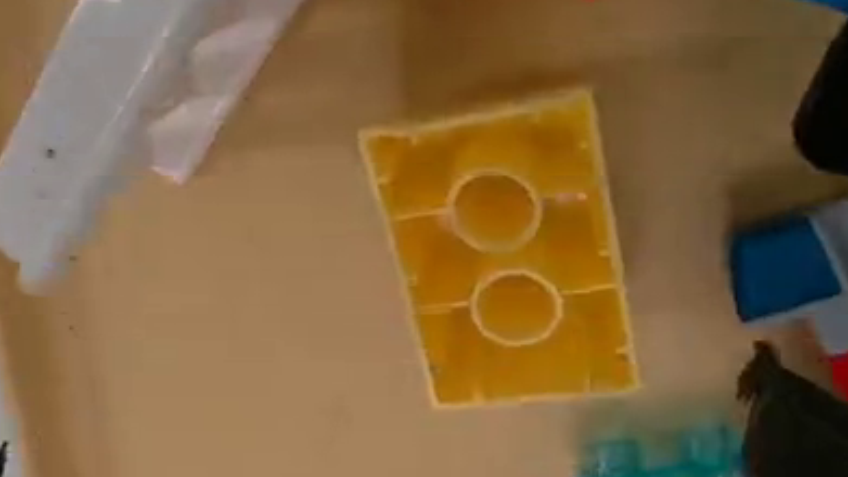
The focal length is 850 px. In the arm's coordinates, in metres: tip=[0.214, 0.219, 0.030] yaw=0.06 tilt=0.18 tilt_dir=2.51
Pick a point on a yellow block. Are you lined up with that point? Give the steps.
Yellow block: at (502, 248)
Spot straight below the gripper: (399, 278)
Error right in the picture: about 0.014 m
Error up in the picture: about 0.006 m
Picture right, in the arm's axes = (cos(yaw), sin(yaw)) = (cos(0.06), sin(0.06)) = (0.998, 0.060)
Picture up, in the arm's axes = (-sin(yaw), cos(yaw)) = (-0.060, 0.998)
Move = error right * picture right + error up * picture up = 0.014 * (0.998, 0.060) + 0.006 * (-0.060, 0.998) = (0.014, 0.007) m
Goal = tip + move = (0.214, 0.219) + (0.014, 0.007) = (0.228, 0.226) m
Length of the move = sqrt(0.014^2 + 0.007^2) = 0.016 m
Lined up (within 0.02 m)? 0.016 < 0.02, so yes
